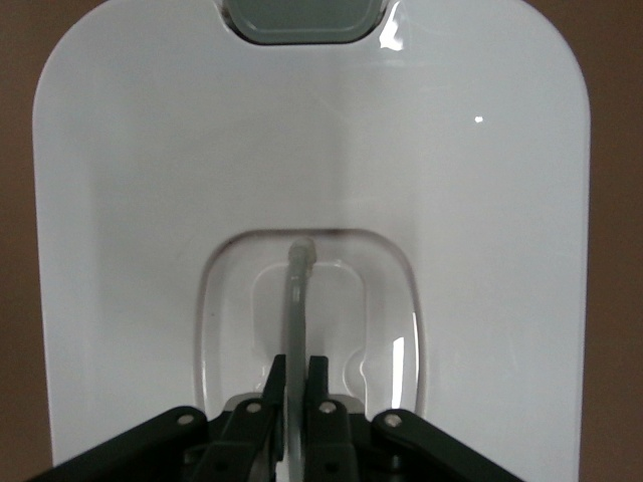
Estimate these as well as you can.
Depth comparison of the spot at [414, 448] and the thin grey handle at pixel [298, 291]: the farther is the thin grey handle at pixel [298, 291].
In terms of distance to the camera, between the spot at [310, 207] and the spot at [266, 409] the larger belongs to the spot at [310, 207].
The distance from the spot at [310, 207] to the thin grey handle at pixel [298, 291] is 3 centimeters.
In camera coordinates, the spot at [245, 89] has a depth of 16 centimeters.
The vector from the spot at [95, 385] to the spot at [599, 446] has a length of 22 centimeters.
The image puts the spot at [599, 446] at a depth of 17 centimeters.
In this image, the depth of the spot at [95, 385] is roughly 17 centimeters.
